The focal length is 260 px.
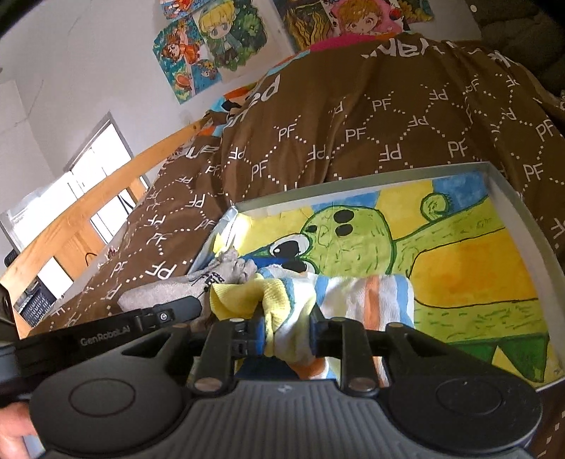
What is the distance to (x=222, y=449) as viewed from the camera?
0.119 ft

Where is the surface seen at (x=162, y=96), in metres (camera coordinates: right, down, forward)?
(-0.582, -0.705, 0.995)

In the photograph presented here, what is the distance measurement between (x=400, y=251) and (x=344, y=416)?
22.4 cm

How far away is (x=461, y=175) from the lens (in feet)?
0.840

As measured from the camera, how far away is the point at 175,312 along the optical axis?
0.611 ft

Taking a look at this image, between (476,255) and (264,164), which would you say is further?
(264,164)

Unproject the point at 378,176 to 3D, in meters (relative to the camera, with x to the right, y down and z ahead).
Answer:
(0.112, -0.083, 0.298)

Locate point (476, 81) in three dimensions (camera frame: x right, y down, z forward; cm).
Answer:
(29.7, -25.5, 26.6)

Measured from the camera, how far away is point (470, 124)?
27.3 cm

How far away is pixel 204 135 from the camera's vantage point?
712 millimetres

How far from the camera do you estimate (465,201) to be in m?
0.244

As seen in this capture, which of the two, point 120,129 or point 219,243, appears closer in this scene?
point 219,243

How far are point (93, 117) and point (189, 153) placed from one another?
118.2cm

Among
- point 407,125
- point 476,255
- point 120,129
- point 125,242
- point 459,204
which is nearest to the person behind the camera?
point 476,255

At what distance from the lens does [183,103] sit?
1.000m

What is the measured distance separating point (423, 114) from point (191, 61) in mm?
995

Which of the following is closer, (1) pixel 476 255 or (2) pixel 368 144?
(1) pixel 476 255

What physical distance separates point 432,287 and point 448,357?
15.7 cm

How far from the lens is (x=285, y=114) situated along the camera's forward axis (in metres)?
0.427

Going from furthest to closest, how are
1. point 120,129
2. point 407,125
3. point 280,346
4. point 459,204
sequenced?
1. point 120,129
2. point 407,125
3. point 459,204
4. point 280,346

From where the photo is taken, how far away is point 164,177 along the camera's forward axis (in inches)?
22.01

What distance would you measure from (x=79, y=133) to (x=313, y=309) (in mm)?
2017

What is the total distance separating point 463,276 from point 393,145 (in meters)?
0.223
